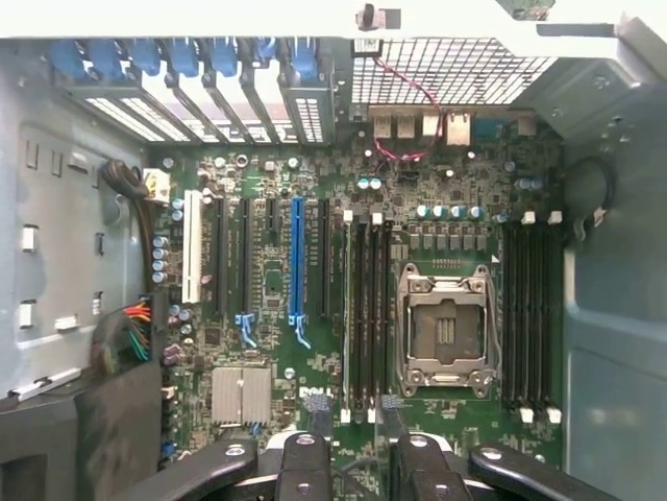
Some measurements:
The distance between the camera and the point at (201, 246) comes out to 32.7 cm.
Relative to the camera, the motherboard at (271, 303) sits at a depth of 32.5 cm.
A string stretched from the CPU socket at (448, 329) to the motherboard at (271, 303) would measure 14.0 cm.
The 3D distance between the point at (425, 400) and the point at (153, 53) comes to 29.4 cm.
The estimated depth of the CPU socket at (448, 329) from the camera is 31.9 cm.
